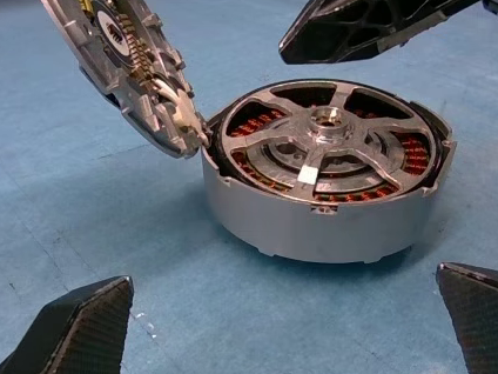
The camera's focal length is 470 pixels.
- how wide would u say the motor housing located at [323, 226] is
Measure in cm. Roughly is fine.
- 8 cm
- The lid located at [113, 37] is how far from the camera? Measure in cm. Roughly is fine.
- 14 cm
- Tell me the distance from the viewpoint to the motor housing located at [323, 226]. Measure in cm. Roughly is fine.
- 15 cm
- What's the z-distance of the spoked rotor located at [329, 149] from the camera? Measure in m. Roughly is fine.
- 0.16 m
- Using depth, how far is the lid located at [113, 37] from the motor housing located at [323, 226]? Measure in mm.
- 89 mm
